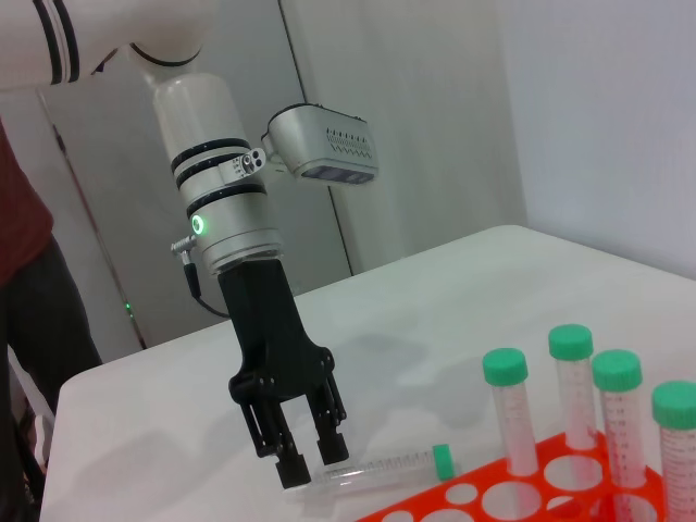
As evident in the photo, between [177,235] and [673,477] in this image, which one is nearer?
[673,477]

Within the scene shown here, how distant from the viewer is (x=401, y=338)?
2.122 feet

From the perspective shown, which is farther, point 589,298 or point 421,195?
point 421,195

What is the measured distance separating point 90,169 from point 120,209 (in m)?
0.146

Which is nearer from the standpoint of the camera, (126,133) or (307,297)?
(307,297)

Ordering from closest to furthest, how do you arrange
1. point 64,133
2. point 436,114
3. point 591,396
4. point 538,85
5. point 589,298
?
point 591,396, point 589,298, point 538,85, point 436,114, point 64,133

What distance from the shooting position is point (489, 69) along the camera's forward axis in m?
1.051

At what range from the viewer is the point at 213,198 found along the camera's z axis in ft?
1.351

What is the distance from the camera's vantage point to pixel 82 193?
202.2cm

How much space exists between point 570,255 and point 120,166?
1616 mm

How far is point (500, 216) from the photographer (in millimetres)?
1168

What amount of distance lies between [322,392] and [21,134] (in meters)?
1.825

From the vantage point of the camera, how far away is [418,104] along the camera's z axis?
1.320m

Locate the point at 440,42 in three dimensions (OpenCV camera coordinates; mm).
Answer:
(151, -388, 1165)

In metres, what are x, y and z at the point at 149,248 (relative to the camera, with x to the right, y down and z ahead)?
(-0.662, -0.047, 2.125)

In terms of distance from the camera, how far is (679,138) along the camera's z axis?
2.009 feet

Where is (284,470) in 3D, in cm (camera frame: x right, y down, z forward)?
(-4.5, 13.2, 42.1)

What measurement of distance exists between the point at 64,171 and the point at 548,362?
1810 mm

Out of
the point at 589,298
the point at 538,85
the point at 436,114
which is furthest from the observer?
the point at 436,114

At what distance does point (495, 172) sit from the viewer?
1134 mm

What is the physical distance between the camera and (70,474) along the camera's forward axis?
545 mm

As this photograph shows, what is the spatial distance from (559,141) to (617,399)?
54.6cm

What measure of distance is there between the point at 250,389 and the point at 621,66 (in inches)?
19.15
